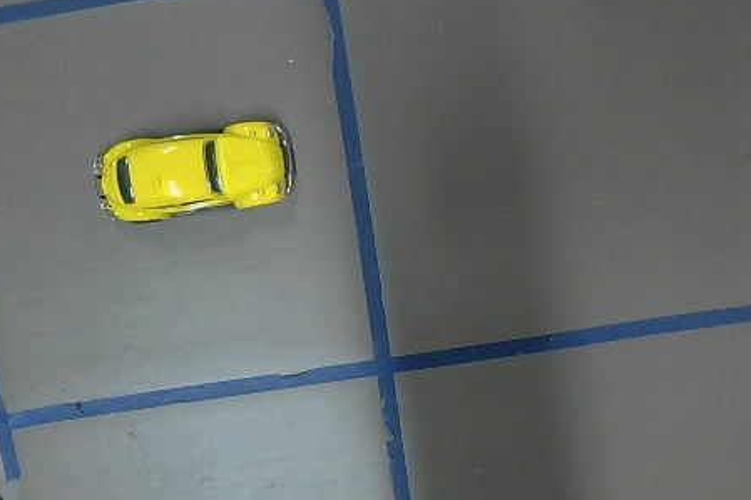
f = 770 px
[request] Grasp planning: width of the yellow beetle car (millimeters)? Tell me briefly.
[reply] To grasp the yellow beetle car, the gripper must open about 43 millimetres.
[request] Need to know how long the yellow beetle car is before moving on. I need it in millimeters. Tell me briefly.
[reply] Measured end to end, the yellow beetle car is approximately 117 millimetres.
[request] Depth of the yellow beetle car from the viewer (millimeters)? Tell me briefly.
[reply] Looking through the camera, the yellow beetle car is about 431 millimetres away.
